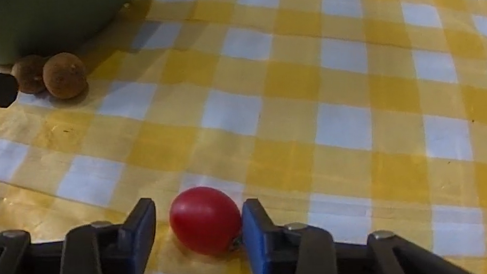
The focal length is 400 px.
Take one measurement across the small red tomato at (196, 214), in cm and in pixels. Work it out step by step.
True size ≈ 2.8 cm
Edge pixels: (173, 200), (234, 238)
Apparent size = √((234 - 173)² + (238 - 200)²) = 72 px
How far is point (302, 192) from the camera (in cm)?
18.4
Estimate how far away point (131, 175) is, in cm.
20.1
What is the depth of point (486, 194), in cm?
16.6
